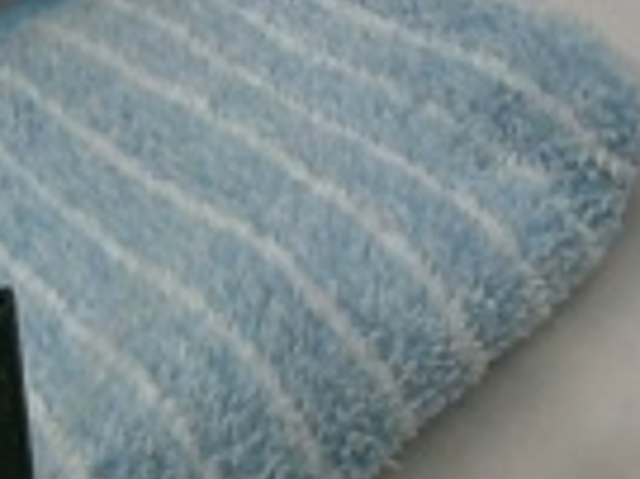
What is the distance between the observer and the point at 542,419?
0.522ft

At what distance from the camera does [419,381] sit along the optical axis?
0.15 m

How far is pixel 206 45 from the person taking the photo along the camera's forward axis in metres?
0.20

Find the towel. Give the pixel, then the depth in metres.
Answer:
(267, 215), 0.168 metres

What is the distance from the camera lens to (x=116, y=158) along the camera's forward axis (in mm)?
190

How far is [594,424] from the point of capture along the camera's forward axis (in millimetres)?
156

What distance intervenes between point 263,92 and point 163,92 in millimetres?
21

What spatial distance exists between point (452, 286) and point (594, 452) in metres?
0.03

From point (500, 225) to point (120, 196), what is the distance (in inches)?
2.63

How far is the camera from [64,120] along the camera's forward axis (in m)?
0.20

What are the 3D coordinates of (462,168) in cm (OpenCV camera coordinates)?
(2.3, -1.2, 16.8)

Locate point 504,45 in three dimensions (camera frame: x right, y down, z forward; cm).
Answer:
(3.2, -3.3, 17.7)

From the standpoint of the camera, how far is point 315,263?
0.16 m

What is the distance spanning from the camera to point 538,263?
0.16m

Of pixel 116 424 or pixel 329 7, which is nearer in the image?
pixel 116 424

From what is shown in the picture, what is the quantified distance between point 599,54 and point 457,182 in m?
0.04

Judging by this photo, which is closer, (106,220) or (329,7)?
(106,220)
